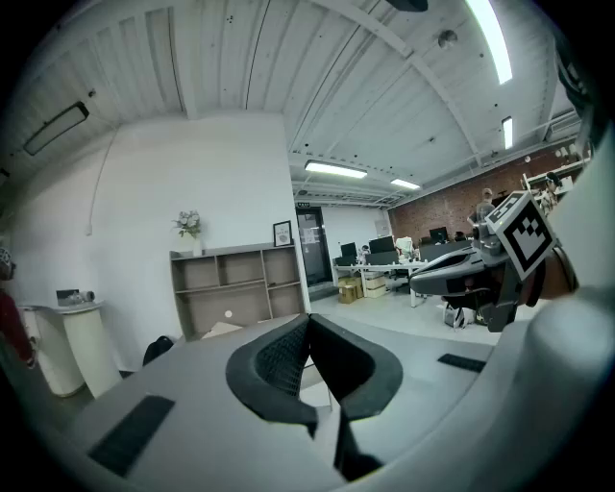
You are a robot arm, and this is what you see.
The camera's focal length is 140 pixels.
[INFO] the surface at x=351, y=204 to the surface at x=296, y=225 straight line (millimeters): 3939
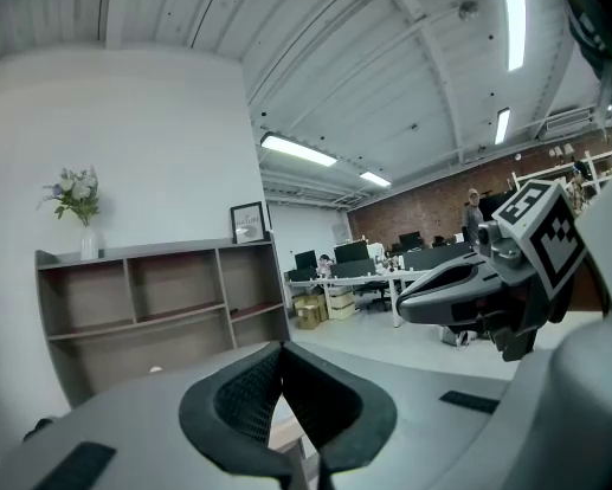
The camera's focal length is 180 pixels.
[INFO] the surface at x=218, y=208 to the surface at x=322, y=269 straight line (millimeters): 2868
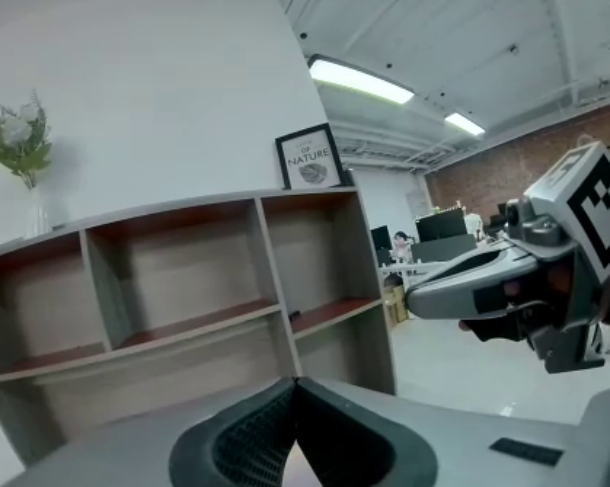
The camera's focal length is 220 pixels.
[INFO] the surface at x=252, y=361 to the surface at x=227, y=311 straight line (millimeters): 149
